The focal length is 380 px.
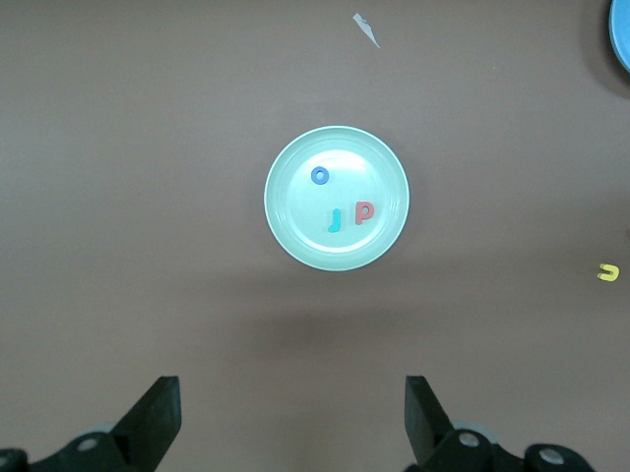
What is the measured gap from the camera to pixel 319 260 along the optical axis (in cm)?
53.9

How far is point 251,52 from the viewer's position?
520 millimetres

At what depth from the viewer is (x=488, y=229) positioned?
54.8 cm

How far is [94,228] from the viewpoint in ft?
1.824

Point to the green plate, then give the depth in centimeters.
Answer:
(337, 197), 54.0 centimeters

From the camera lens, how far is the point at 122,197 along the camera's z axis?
54.9 cm

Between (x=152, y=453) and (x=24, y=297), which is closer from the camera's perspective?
(x=152, y=453)

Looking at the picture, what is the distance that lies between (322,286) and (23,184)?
0.460 metres

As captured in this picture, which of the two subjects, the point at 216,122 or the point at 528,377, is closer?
the point at 216,122

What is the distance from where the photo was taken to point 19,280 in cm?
56.8

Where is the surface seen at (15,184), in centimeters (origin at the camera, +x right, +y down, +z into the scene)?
(-44.0, -8.1, 54.9)

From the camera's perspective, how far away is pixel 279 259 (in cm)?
55.8

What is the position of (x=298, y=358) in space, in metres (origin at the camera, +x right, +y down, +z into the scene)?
(-0.029, 0.179, 0.578)

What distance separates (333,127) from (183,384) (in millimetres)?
446

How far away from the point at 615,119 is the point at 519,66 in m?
0.155

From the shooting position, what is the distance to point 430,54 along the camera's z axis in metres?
0.517

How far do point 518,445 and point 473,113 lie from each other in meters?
0.512

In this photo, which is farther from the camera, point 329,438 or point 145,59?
point 329,438
